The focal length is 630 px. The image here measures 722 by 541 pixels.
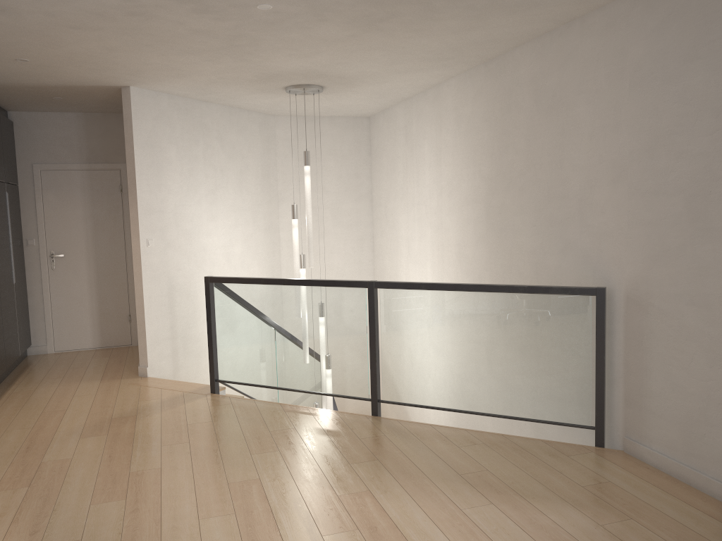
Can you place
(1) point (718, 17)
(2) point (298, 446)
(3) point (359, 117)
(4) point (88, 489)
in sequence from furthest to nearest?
(3) point (359, 117) → (2) point (298, 446) → (4) point (88, 489) → (1) point (718, 17)

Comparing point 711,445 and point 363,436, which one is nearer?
point 711,445

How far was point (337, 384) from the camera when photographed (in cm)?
476

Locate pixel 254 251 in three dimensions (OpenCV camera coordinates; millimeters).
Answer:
(-1248, -228, 7352)

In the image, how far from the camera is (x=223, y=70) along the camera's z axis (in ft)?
16.9

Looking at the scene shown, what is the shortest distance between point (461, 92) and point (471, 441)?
3.11 m

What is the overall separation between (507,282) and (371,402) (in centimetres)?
147

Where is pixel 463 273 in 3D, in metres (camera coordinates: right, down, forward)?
(0.94, 0.03, 5.75)

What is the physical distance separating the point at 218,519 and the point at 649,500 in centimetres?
218

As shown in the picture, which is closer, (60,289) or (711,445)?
(711,445)

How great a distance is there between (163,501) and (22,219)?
483 centimetres

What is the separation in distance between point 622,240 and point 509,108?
1.61m

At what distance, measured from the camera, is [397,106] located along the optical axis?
7.08m

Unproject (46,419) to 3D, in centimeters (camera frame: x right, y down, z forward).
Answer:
(-240, 114, 476)

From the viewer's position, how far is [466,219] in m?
5.64

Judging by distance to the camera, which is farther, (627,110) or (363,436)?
(363,436)

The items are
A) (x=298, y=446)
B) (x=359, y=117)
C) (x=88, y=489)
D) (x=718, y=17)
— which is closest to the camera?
(x=718, y=17)

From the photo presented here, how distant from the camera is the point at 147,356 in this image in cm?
591

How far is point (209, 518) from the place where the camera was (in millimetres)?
3131

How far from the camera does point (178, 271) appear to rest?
20.5 feet

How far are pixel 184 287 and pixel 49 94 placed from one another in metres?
2.22

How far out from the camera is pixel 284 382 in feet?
16.4

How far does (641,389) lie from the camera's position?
3659 mm
